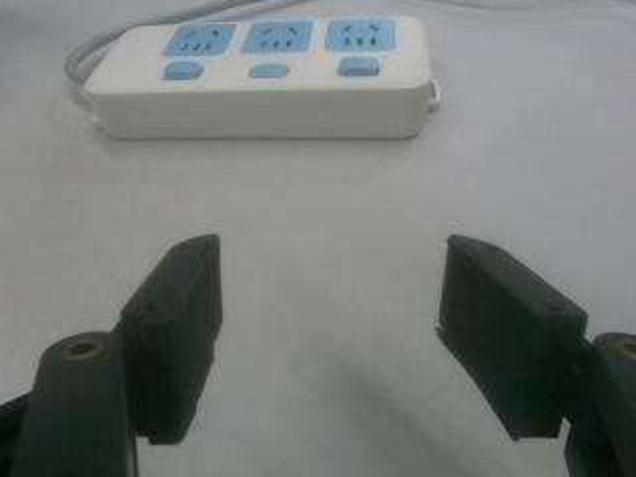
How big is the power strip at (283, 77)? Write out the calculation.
Actual size ≈ 16.4 cm
Endpoints: (91, 77), (430, 77)
Size in pixels = 430 - 91 = 339 px
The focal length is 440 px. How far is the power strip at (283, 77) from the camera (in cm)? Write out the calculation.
Distance = focal length × actual size / size in pixels = 440 × 16.4 / 339 = 21.3 cm
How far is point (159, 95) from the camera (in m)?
0.20
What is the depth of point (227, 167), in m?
0.21
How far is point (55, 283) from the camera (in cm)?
17.2
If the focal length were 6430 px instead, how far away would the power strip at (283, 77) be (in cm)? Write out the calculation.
Distance = focal length × actual size / size in pixels = 6430 × 16.4 / 339 = 311.1 cm
